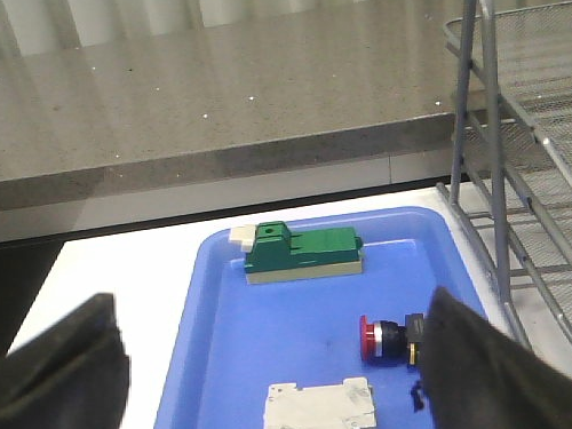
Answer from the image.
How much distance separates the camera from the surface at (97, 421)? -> 0.094 metres
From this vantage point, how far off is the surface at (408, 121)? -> 0.642 metres
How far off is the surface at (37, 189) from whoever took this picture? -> 0.677 metres
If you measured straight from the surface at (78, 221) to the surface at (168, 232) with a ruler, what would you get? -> 0.120 metres
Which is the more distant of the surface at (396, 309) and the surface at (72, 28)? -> the surface at (72, 28)
